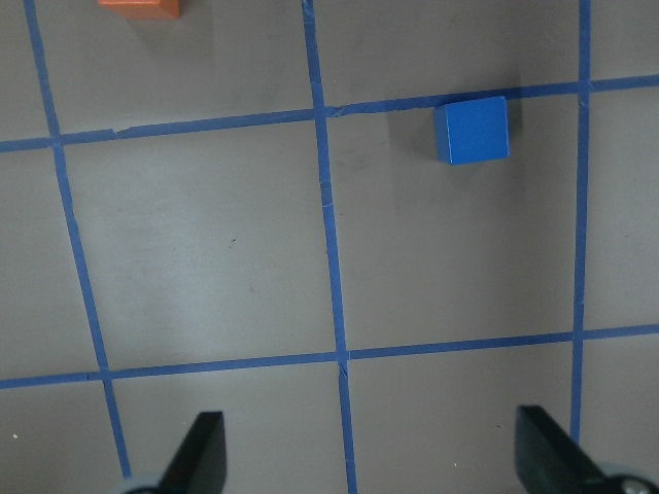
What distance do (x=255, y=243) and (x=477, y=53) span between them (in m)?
0.265

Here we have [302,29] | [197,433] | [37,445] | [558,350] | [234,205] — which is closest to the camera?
[197,433]

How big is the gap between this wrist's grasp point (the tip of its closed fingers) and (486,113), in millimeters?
302

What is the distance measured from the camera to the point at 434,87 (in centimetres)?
42.9

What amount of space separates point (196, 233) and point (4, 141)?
194 mm

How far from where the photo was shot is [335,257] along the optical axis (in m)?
0.466

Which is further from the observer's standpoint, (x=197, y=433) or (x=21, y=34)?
(x=21, y=34)

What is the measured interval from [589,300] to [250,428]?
37.1 centimetres

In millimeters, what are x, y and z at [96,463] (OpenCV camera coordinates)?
(-258, 237, 522)

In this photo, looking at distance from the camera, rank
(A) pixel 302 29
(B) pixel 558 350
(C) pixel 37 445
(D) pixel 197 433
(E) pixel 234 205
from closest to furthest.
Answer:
(D) pixel 197 433 → (A) pixel 302 29 → (E) pixel 234 205 → (B) pixel 558 350 → (C) pixel 37 445

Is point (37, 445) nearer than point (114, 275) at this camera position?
No

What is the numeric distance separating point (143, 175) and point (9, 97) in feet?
0.450

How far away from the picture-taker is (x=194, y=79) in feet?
1.409

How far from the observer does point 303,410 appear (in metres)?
0.504

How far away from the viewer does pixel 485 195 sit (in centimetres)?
45.0

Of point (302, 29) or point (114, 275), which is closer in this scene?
point (302, 29)

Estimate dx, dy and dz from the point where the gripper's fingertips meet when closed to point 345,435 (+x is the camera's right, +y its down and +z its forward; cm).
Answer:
(0.3, 14.4, 35.0)

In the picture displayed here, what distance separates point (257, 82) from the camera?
429mm

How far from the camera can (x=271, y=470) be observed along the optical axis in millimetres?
522

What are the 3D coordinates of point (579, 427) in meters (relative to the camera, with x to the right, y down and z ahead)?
(0.262, 0.191, 0.505)

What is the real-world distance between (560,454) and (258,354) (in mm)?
400

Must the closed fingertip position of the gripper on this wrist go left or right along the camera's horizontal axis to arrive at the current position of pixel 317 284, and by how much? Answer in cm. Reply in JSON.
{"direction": "left", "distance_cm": 2.6}

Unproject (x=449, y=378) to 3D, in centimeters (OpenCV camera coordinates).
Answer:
(12.1, 13.5, 49.4)

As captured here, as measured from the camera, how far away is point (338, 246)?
1.519ft

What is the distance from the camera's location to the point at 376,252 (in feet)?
1.523

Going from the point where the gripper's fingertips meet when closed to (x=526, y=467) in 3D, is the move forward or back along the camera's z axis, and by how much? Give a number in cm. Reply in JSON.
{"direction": "back", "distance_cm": 2.3}

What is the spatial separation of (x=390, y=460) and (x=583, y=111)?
39.8cm
